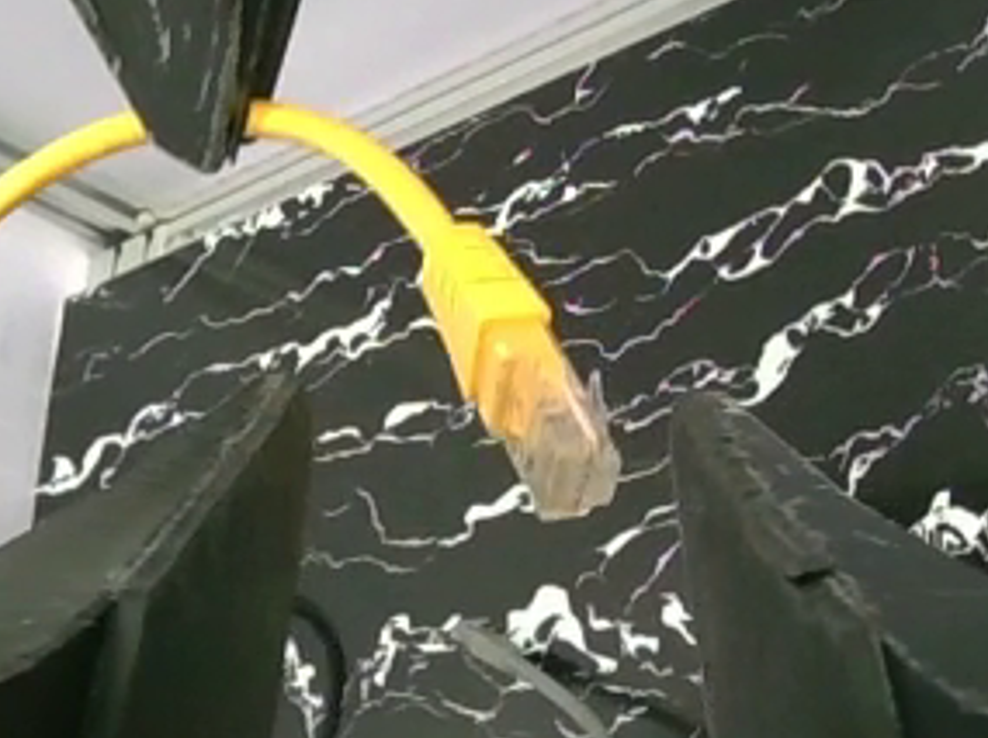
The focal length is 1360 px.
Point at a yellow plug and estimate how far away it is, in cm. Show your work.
Position in the image: (518, 379)
Endpoints: (470, 397), (558, 347)
Size in pixels = √((558 - 470)² + (397 - 347)²) = 101 px
Physical size ≈ 1.3 cm
Depth = focal length × physical size / size in pixels = 1360 × 1.3 / 101 = 17.5 cm
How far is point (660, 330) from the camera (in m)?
0.56
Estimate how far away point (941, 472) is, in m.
0.47
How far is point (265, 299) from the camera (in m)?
0.73
